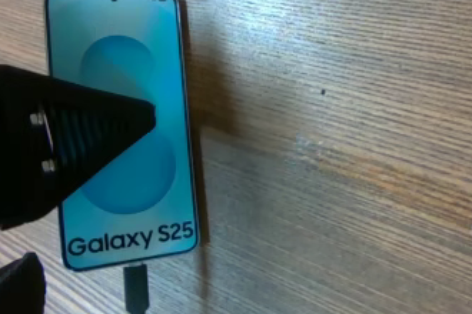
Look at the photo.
the phone at 128,214 horizontal offset from tool tip (millimetres)	left 71
forward distance from the fingertips along the gripper's axis to the phone at 128,214 (millimetres)	117
